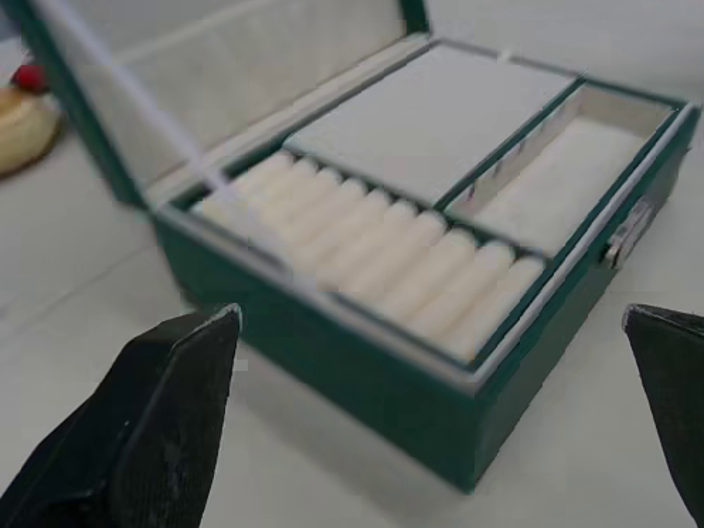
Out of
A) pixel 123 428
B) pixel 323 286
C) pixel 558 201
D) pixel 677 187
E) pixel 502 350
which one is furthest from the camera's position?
pixel 677 187

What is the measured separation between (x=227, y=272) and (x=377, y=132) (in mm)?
106

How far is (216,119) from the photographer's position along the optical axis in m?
0.287

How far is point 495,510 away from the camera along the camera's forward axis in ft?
0.641

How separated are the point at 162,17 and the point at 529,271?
0.648 feet

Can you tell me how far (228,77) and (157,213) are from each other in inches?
3.42

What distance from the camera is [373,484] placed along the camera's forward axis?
0.208 m

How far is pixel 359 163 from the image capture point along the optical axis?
0.263 metres

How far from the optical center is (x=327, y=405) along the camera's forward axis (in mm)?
235

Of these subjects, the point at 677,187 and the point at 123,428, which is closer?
the point at 123,428

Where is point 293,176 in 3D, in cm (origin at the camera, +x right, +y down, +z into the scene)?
(-2.7, -4.0, 26.1)

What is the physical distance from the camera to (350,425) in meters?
0.227

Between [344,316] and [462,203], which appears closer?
[344,316]

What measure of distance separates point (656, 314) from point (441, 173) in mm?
173

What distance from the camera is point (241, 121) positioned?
0.975 ft

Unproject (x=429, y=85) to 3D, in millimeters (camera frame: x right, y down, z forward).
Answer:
(44, -100, 313)

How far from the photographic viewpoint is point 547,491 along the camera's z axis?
0.198m

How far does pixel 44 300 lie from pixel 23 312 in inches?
0.42

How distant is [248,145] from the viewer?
28.0 centimetres

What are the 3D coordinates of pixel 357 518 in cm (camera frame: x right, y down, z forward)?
(0.2, 9.0, 19.9)

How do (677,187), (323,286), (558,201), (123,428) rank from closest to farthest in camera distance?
(123,428) < (323,286) < (558,201) < (677,187)

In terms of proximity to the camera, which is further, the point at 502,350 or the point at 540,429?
the point at 540,429

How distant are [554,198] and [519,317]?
0.093 m
